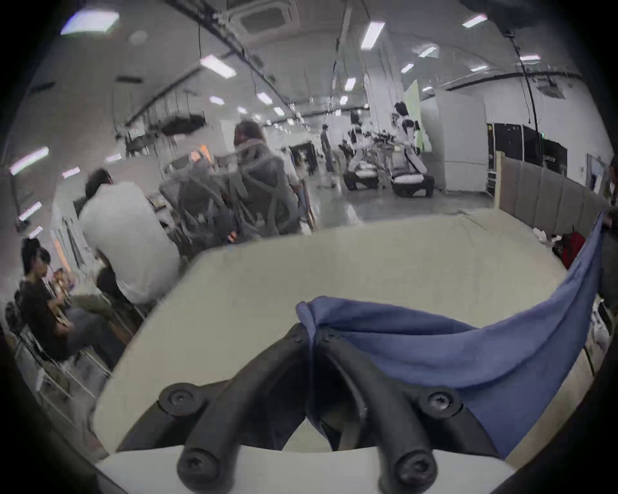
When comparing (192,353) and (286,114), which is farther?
(286,114)

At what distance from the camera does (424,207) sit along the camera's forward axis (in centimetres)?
223.7

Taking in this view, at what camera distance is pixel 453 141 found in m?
2.02

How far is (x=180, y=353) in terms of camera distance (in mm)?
413

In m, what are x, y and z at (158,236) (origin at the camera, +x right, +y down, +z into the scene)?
(-0.819, -0.058, 0.780)

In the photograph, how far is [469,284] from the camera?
0.42 m

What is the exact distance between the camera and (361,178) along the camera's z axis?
11.049ft

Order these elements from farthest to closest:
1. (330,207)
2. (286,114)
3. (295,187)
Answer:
1. (286,114)
2. (330,207)
3. (295,187)

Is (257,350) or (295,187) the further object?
(295,187)

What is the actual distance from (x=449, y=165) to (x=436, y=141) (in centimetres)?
49.1

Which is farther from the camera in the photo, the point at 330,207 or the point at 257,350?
the point at 330,207

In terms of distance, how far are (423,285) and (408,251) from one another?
0.20 metres

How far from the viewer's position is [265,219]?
124.9 cm

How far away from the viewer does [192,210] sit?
1.30 meters

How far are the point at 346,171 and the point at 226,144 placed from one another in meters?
4.52

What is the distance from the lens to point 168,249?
0.84 meters

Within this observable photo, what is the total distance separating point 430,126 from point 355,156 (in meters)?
1.61

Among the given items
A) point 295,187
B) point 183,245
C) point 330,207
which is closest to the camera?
point 295,187

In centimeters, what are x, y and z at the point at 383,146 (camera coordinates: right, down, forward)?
(143.9, -196.9, 305.2)

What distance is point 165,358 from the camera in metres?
0.40

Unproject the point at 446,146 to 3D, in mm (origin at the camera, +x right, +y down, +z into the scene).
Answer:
(2193, -1623, 2105)

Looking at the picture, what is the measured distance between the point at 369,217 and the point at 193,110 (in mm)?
7145

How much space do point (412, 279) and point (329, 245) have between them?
0.39 meters
